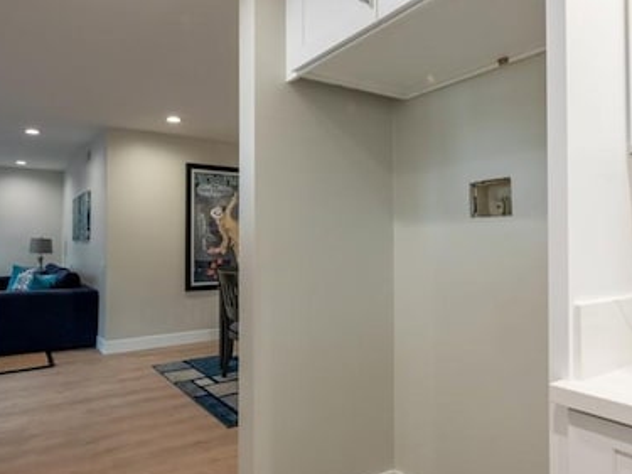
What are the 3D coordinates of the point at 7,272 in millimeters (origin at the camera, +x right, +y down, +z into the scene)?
(-5325, 612, 6900)

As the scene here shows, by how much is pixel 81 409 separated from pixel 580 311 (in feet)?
10.5

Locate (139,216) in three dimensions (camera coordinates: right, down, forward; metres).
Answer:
(-2.00, -0.22, 4.70)

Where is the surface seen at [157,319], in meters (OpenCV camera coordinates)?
(-1.82, 0.95, 4.77)

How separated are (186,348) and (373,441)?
3.28 metres

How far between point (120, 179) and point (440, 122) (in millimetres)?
3768

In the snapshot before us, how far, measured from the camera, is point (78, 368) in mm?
3862

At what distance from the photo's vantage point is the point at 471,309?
1.79m

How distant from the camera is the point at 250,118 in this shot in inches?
66.4

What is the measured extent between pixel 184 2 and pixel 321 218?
137 cm

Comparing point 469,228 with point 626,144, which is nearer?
point 626,144

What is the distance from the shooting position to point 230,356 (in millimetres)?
3933

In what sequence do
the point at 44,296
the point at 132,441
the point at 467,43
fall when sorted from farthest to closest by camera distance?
the point at 44,296 > the point at 132,441 > the point at 467,43

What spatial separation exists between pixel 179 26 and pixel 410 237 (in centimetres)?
174

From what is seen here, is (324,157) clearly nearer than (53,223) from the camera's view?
Yes

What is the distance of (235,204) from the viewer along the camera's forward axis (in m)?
5.34

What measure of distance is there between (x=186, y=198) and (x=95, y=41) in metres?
2.54

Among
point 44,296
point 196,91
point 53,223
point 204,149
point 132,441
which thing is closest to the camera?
point 132,441

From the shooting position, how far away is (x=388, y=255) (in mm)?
2071

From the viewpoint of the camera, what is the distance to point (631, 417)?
833mm

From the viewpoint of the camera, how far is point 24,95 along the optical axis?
11.3ft

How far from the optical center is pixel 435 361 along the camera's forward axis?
191cm

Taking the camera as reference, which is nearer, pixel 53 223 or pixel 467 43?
pixel 467 43
